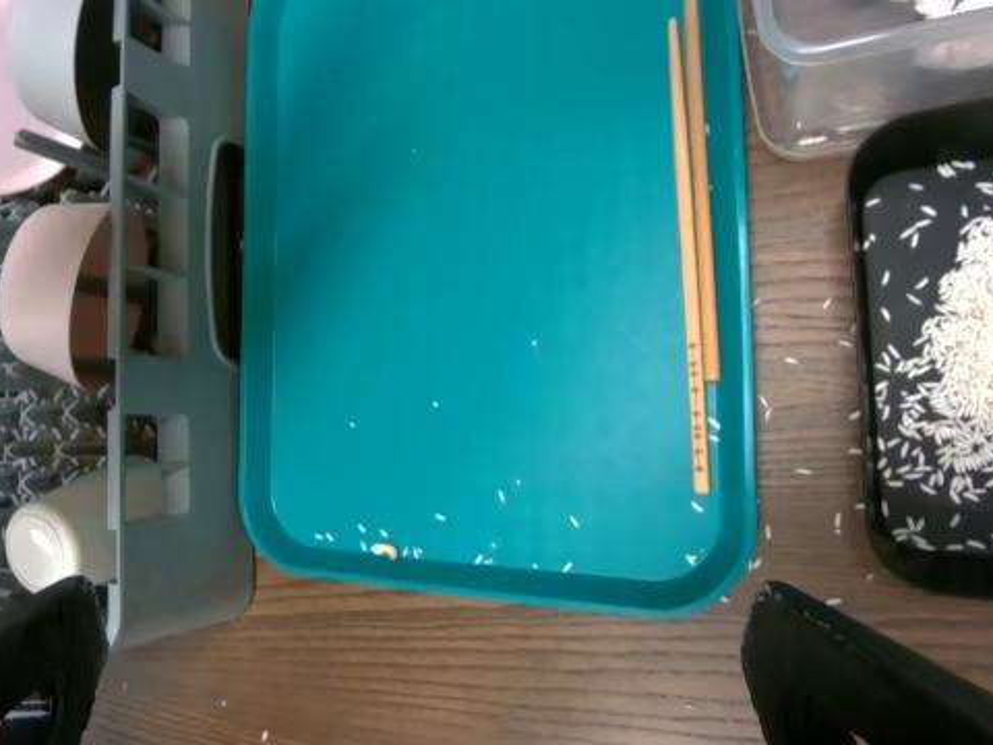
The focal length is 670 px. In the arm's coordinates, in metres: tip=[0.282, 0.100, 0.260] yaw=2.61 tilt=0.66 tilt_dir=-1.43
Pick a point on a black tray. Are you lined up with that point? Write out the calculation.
Black tray: at (985, 131)
Spot straight below the gripper: (656, 474)
Gap right in the image: about 0.132 m
Gap up in the image: about 0.143 m
Image right, in the arm's axes = (cos(yaw), sin(yaw)) = (cos(2.61), sin(2.61)) = (-0.862, 0.507)
Image up, in the arm's axes = (-sin(yaw), cos(yaw)) = (-0.507, -0.862)
Move = gap right * image right + gap up * image up = 0.132 * (-0.862, 0.507) + 0.143 * (-0.507, -0.862) = (-0.186, -0.056) m
Target = tip + move = (0.282, 0.100) + (-0.186, -0.056) = (0.096, 0.044) m
Length of the move = sqrt((-0.186)^2 + (-0.056)^2) = 0.194 m
Lined up (within 0.02 m)? 0.194 >= 0.02, so no
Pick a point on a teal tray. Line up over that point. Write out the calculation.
Teal tray: at (464, 390)
Spot straight below the gripper: (656, 474)
Gap right in the image: about -0.104 m
Gap up in the image: about 0.043 m
Image right, in the arm's axes = (cos(yaw), sin(yaw)) = (cos(2.61), sin(2.61)) = (-0.862, 0.507)
Image up, in the arm's axes = (-sin(yaw), cos(yaw)) = (-0.507, -0.862)
Move = gap right * image right + gap up * image up = -0.104 * (-0.862, 0.507) + 0.043 * (-0.507, -0.862) = (0.068, -0.090) m
Target = tip + move = (0.282, 0.100) + (0.068, -0.090) = (0.350, 0.010) m
Length of the move = sqrt(0.068^2 + (-0.090)^2) = 0.113 m
Already lined up (within 0.02 m)? 0.113 >= 0.02, so no
